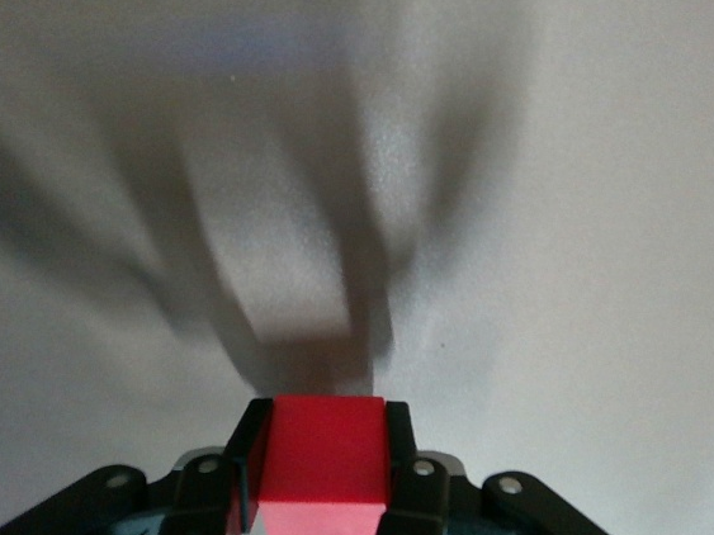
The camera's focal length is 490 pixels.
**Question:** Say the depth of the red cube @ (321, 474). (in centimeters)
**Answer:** 13 cm

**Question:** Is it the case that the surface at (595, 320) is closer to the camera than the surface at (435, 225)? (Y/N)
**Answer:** N

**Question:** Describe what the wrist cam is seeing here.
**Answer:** A black two-finger gripper is holding a red block above a plain light grey surface, with blurry shadows cast across it.

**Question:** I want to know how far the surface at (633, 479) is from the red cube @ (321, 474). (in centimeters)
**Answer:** 19 cm

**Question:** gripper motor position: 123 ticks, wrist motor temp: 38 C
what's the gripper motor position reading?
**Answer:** 123 ticks

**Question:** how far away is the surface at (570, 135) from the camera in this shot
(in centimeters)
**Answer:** 12 cm

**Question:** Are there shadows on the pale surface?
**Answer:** Yes, several blurry ones.

